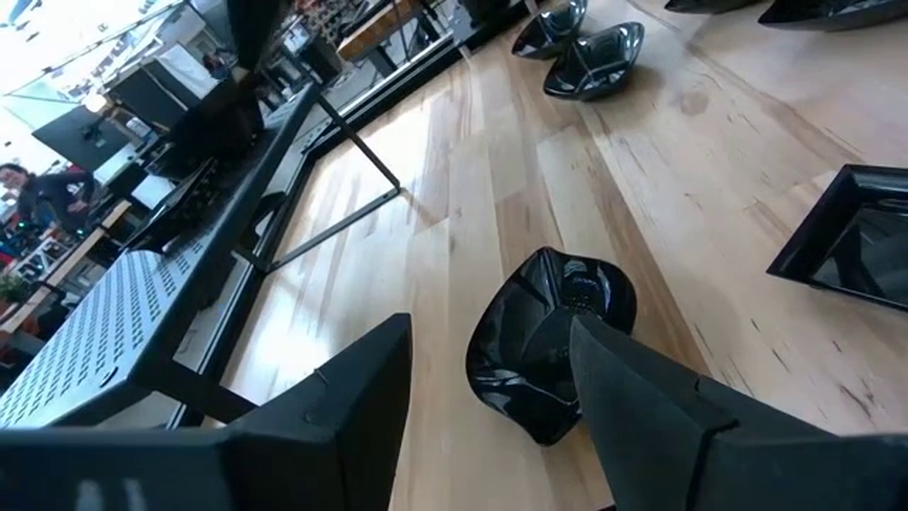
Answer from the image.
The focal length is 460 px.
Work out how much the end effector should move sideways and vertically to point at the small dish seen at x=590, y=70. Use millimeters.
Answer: right 102 and up 74
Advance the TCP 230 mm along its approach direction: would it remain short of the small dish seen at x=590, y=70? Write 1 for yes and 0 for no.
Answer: 1
